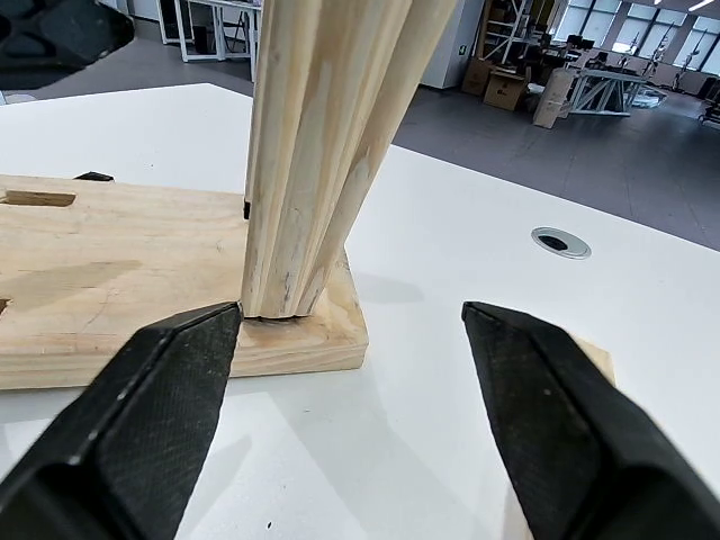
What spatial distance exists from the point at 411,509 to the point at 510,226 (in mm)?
314

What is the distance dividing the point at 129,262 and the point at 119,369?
153 millimetres

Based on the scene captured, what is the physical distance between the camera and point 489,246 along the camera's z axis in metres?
0.331

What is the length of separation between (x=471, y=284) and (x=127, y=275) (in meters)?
0.238

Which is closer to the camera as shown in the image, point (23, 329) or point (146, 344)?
point (146, 344)

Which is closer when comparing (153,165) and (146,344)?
(146,344)

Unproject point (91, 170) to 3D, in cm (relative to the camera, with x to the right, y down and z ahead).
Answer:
(-26.6, -12.3, 34.6)

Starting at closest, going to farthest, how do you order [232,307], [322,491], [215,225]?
1. [232,307]
2. [322,491]
3. [215,225]

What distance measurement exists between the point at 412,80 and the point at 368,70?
0.015 m

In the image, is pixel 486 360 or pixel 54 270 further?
pixel 54 270

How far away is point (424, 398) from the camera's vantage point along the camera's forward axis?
7.31 inches

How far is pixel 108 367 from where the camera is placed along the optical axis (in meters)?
0.063

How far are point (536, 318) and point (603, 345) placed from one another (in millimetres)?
217

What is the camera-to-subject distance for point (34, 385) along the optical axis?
0.150m

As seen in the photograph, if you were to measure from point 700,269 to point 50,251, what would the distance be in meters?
0.547

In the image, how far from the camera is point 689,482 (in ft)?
0.152

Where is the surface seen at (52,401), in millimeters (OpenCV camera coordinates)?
(-139, 50, 156)

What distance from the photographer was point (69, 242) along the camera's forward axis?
19.1cm

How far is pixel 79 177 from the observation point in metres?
0.311

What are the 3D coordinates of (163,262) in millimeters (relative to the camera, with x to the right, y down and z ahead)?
(-108, -17, 193)

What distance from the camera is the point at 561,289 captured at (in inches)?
11.53

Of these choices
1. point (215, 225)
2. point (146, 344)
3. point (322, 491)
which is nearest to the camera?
point (146, 344)

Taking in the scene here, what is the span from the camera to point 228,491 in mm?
139
